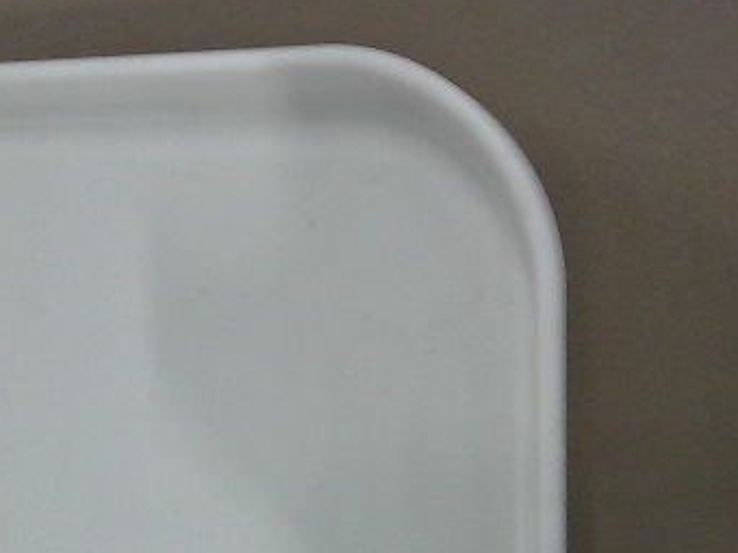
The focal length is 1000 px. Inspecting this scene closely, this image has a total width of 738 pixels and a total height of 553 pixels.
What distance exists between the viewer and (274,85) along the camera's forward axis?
0.169m

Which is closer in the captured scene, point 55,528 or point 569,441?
point 569,441

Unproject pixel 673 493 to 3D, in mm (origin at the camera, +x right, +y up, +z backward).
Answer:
(50, -36, -161)

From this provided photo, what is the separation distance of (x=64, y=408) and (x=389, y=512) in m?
0.065

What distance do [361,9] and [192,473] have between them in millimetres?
87

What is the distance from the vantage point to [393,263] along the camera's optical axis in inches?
6.50

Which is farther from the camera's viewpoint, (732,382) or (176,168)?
(176,168)

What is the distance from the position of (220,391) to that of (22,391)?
4.0 cm

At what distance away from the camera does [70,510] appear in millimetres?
192

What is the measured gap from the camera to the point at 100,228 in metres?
0.185

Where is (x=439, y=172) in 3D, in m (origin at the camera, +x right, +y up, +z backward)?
(0.011, 0.017, -0.161)

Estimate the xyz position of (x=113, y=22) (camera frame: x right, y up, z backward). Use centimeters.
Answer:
(-4.7, 4.7, -19.0)

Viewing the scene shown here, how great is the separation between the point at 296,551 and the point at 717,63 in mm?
107

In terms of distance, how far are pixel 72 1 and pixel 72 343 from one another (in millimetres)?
64

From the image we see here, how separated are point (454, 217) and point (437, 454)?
0.128 feet

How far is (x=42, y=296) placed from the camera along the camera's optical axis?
0.625 ft

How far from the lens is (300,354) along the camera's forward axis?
174 mm

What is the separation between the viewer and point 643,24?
149 millimetres

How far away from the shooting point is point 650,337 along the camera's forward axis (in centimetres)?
15.7

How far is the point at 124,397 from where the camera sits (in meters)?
0.187

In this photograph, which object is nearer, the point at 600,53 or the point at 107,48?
the point at 600,53
